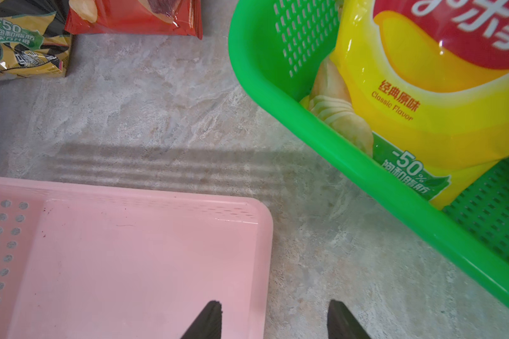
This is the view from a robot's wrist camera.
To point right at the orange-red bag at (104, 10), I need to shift 224 mm left and 157 mm up.
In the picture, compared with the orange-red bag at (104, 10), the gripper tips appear lower.
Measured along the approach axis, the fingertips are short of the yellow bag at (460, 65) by 59 mm.
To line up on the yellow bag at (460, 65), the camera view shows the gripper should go up.
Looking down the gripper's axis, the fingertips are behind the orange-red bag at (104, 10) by 276 mm.
